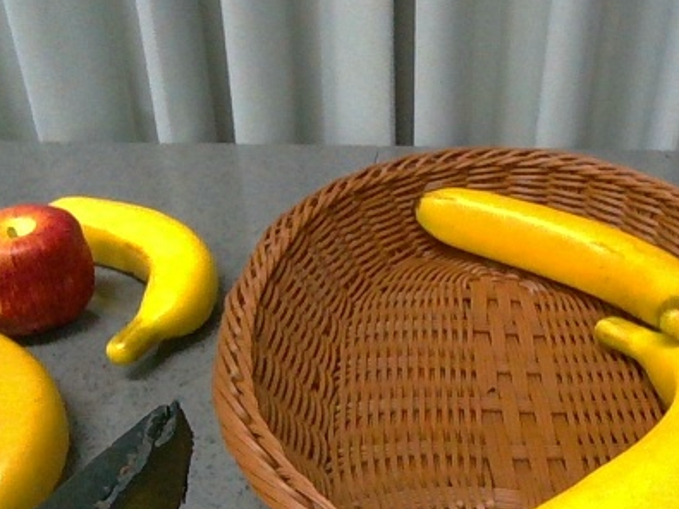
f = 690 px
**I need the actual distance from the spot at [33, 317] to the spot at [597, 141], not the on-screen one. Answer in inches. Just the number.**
20.3

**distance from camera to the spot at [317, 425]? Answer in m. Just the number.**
0.296

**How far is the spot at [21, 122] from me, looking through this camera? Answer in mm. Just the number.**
714

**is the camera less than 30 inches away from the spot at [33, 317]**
Yes.

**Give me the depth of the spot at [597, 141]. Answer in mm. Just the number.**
650

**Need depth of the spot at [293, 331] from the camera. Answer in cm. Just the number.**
32.9

